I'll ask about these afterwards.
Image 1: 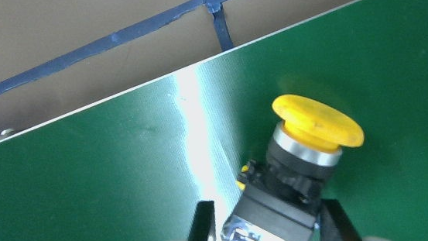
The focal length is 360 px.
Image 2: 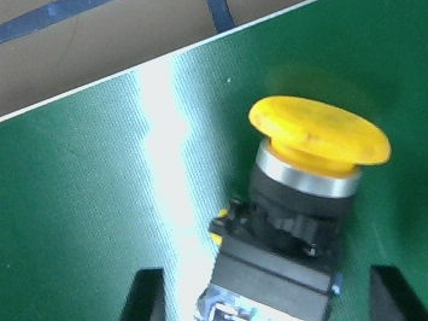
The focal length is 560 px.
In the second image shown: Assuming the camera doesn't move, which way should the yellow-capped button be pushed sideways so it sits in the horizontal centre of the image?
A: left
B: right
A
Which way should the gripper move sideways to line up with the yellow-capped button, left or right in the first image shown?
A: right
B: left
A
